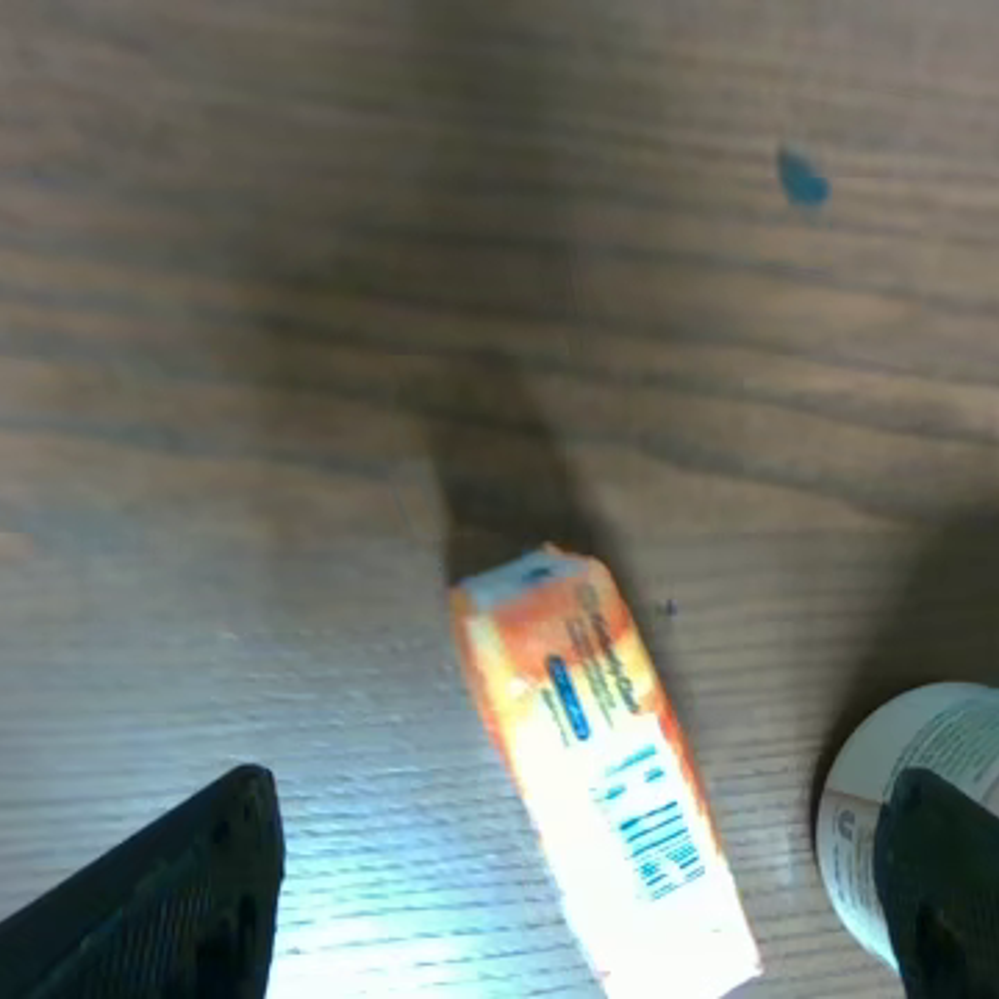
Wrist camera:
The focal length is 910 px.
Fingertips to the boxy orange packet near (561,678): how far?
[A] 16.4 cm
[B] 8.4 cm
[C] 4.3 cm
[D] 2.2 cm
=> [C] 4.3 cm
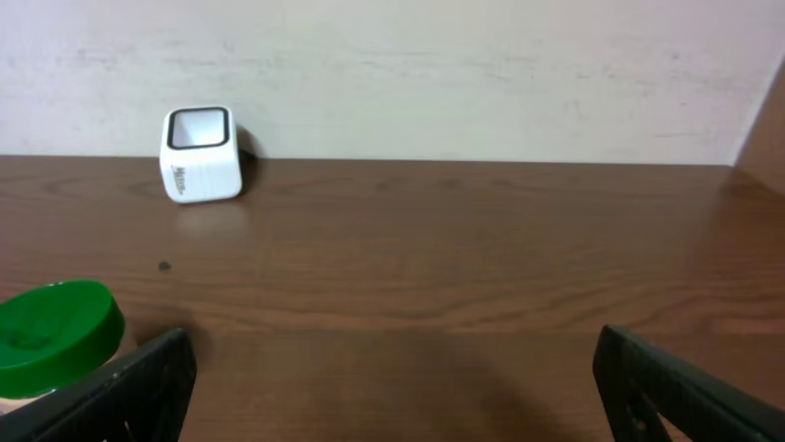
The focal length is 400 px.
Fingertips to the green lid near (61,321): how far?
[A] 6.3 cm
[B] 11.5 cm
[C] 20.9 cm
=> [C] 20.9 cm
